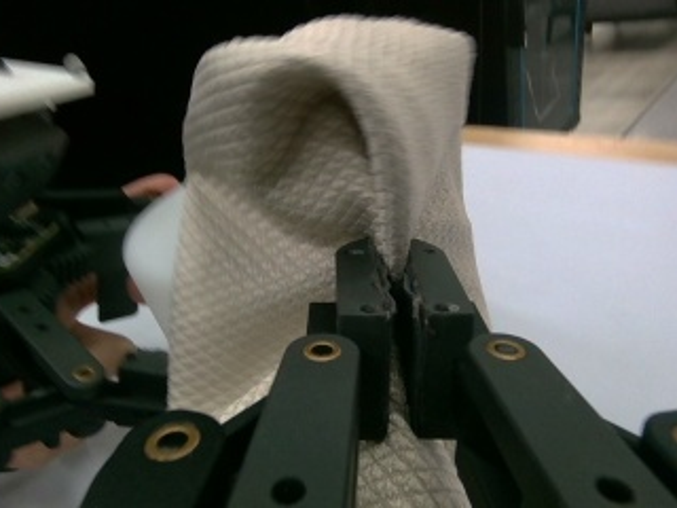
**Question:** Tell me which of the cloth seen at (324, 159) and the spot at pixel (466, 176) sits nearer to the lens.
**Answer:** the cloth seen at (324, 159)

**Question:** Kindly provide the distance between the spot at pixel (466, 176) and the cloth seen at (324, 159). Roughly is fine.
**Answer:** 32 centimetres

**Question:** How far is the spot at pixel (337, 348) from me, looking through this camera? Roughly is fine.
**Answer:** 7 centimetres

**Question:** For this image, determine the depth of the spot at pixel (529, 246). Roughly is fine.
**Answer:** 30 centimetres

